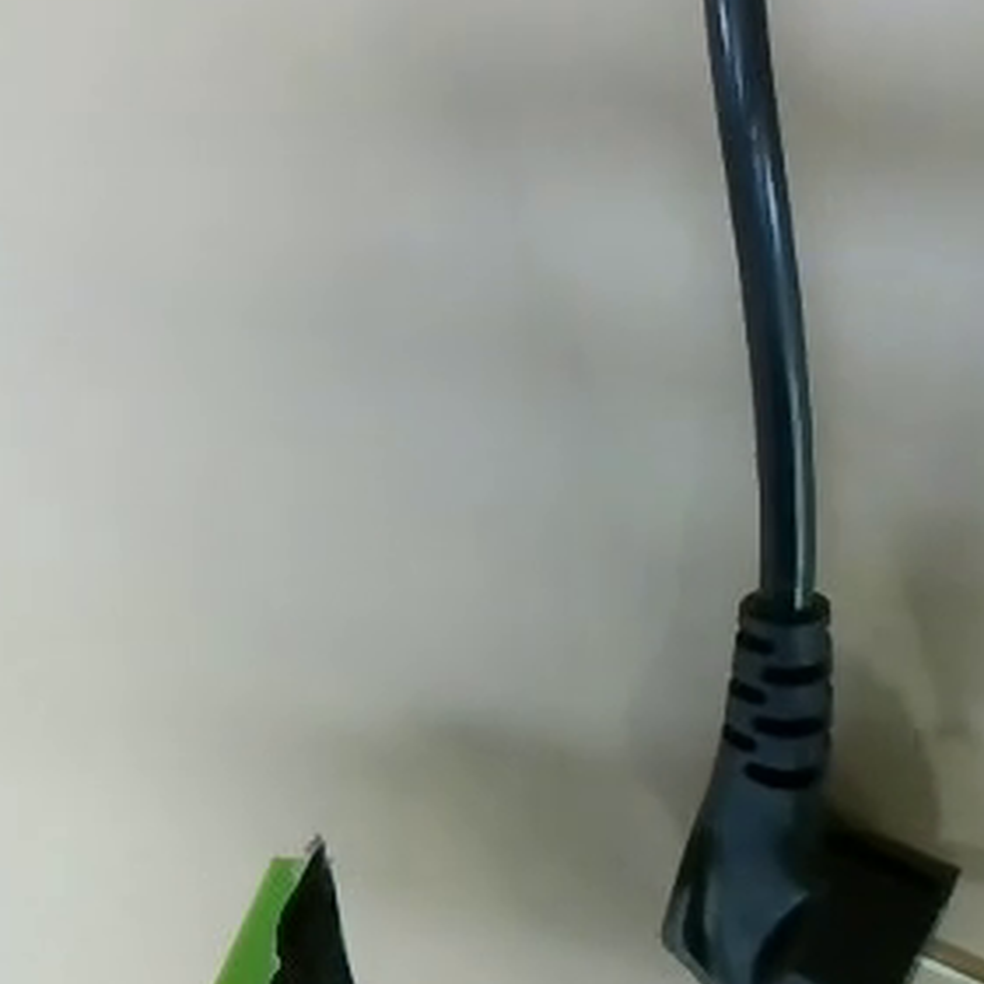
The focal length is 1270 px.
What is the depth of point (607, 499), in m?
0.175
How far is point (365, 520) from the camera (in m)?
0.182
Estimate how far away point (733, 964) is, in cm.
15.9
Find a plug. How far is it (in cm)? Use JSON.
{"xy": [800, 915], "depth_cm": 15.4}
